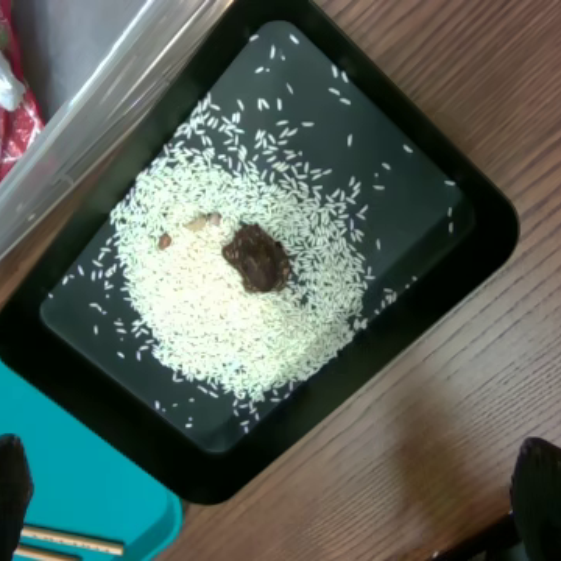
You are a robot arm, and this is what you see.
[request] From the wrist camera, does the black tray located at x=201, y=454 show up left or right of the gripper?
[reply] Left
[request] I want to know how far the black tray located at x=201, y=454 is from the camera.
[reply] 0.366 metres
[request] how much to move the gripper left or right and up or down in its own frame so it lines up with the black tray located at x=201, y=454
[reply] 0.050 metres left, then 0.197 metres down
